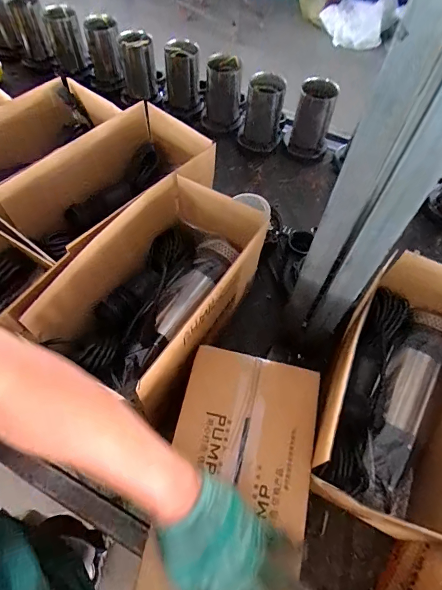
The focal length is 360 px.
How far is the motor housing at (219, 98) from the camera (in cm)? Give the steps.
Opposite edges: (223, 53), (221, 133)
Physical size ≈ 22.5 cm
Size in pixels = √((223 − 221)² + (133 − 53)²) = 80 px
Depth = focal length × physical size ÷ size in pixels = 360 × 22.5 ÷ 80 = 101.2 cm
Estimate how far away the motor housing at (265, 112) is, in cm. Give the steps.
Opposite edges: (271, 72), (255, 152)
Physical size ≈ 21.6 cm
Size in pixels = √((271 − 255)² + (152 − 72)²) = 82 px
Depth = focal length × physical size ÷ size in pixels = 360 × 21.6 ÷ 82 = 94.8 cm
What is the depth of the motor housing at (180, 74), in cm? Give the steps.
Opposite edges: (181, 39), (184, 119)
Physical size ≈ 23.2 cm
Size in pixels = √((184 − 181)² + (119 − 39)²) = 80 px
Depth = focal length × physical size ÷ size in pixels = 360 × 23.2 ÷ 80 = 104.4 cm
